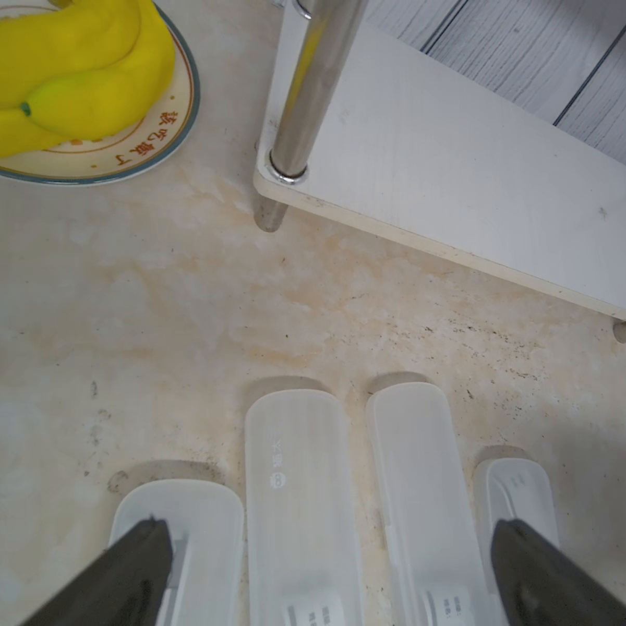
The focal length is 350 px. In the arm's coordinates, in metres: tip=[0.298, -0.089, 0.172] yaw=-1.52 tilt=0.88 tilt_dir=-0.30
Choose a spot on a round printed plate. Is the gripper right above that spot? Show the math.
Round printed plate: at (136, 146)
Spot straight below the gripper: (231, 492)
Offset right in the picture ≈ -0.090 m
Offset up in the picture ≈ 0.227 m
Picture right, in the arm's axes = (cos(yaw), sin(yaw)) = (cos(-1.52), sin(-1.52)) = (0.051, -0.999)
Picture up, in the arm's axes = (-sin(yaw), cos(yaw)) = (0.999, 0.051)
Move = offset right * picture right + offset up * picture up = -0.090 * (0.051, -0.999) + 0.227 * (0.999, 0.051) = (0.222, 0.101) m
Target = tip + move = (0.298, -0.089) + (0.222, 0.101) = (0.520, 0.012) m
Distance to move = sqrt(0.222^2 + 0.101^2) = 0.244 m
Lined up (within 0.02 m)? 0.244 >= 0.02, so no
